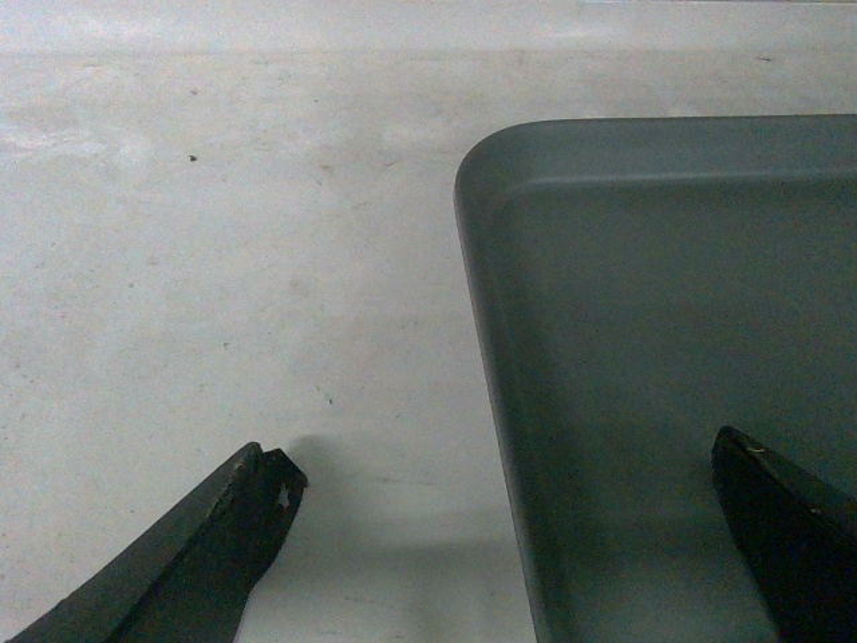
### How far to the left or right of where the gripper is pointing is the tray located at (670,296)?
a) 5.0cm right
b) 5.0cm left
a

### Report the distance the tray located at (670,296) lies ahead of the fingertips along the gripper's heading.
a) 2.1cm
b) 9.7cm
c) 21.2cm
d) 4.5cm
d

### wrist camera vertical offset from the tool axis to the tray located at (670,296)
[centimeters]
1.0cm up

